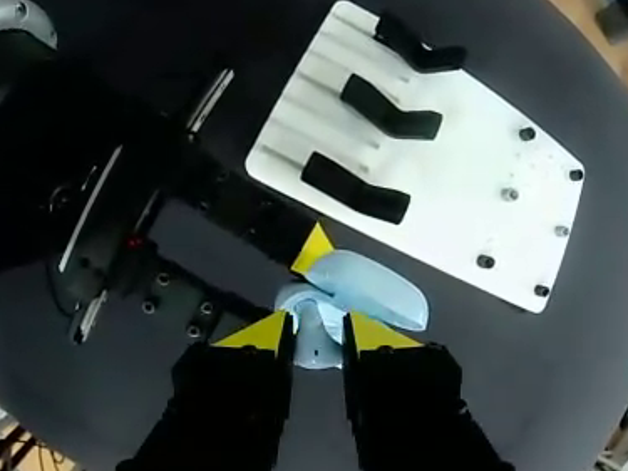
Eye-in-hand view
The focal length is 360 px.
camera depth of the flat white board at (447, 190):
25.8 cm.
spatial distance the flat white board at (447, 190) to the point at (503, 87):
11.9 cm.
camera-to-point at (97, 20) distance:
20.5 cm.
the point at (503, 87) camera range:
26.8 cm.
